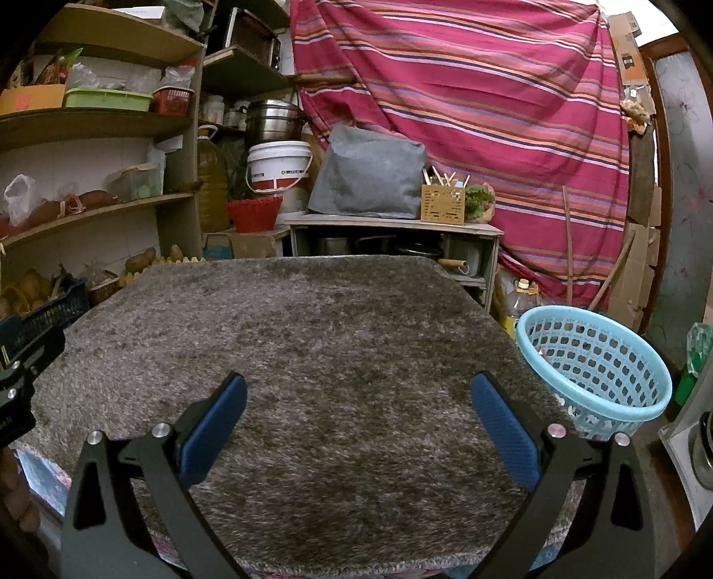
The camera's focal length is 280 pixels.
Prompt: Please compare the spot at pixel <508, 156> and the spot at pixel <172, 280> and say which is nearer to the camera.
Response: The spot at pixel <172, 280>.

Prompt: For this image, is the camera closer to the spot at pixel <541, 365> or not, when compared with the spot at pixel <514, 119>? Write 1 for yes and 0 for no.
Response: 1

Prompt: Along the viewing direction, how far away is the spot at pixel <391, 311>?
Response: 14.6 in.

Prompt: Could you work out the distance between the spot at pixel <508, 156> and the spot at pixel <172, 280>?
Response: 54.7 in.

Prompt: Which is closer to where the photo was taken from, the spot at pixel <156, 299> or the spot at pixel <338, 387>?
Response: The spot at pixel <338, 387>.

